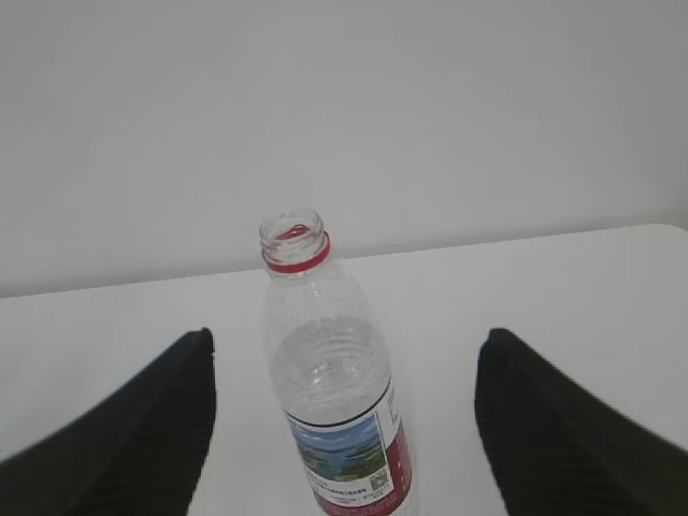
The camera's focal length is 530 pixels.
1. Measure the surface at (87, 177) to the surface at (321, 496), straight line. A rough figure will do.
418 mm
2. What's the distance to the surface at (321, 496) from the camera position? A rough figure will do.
303 mm
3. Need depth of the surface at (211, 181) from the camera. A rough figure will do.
556 mm
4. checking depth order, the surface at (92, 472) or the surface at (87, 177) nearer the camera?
the surface at (92, 472)
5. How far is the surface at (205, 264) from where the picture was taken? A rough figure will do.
624 mm
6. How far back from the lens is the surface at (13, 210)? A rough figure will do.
585 mm
